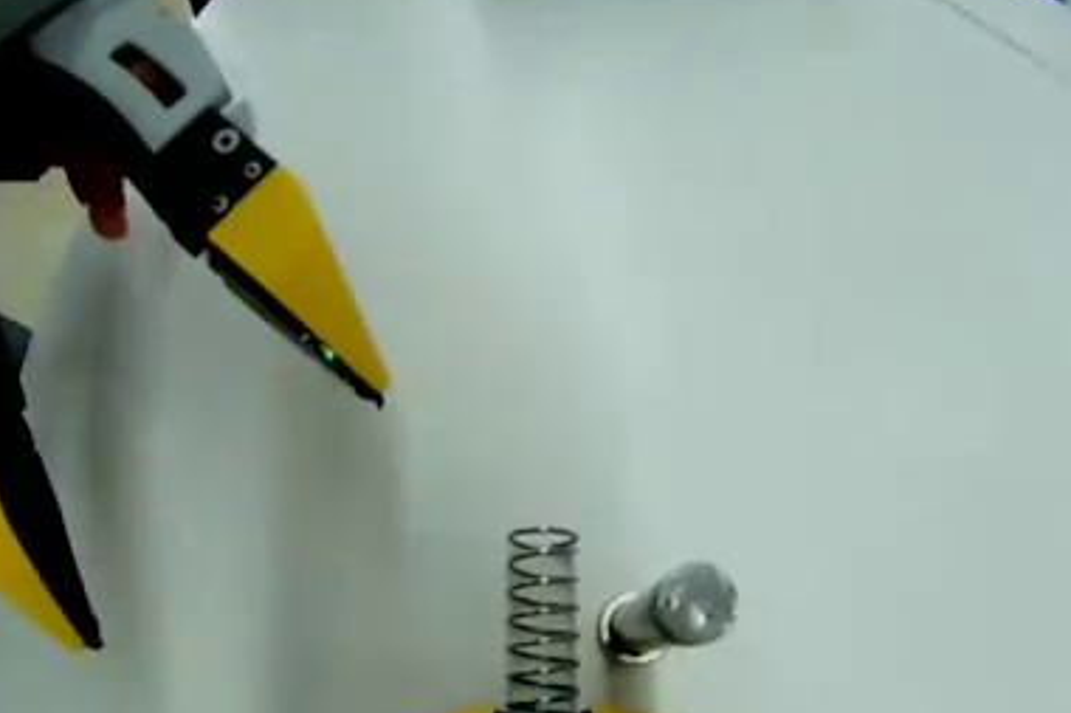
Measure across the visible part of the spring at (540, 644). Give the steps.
Real size ≈ 1.5 cm
Endpoints: (509, 644), (577, 646)
Size in the image = √((577 - 509)² + (646 - 644)²) = 68 px
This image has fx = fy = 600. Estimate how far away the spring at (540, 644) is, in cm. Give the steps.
Depth = focal length × real size / size in the image = 600 × 1.5 / 68 = 13.2 cm
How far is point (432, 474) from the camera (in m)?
0.145
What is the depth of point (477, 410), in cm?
15.2
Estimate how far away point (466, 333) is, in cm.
16.1
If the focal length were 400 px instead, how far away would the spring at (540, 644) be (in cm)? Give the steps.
Depth = focal length × real size / size in the image = 400 × 1.5 / 68 = 8.8 cm
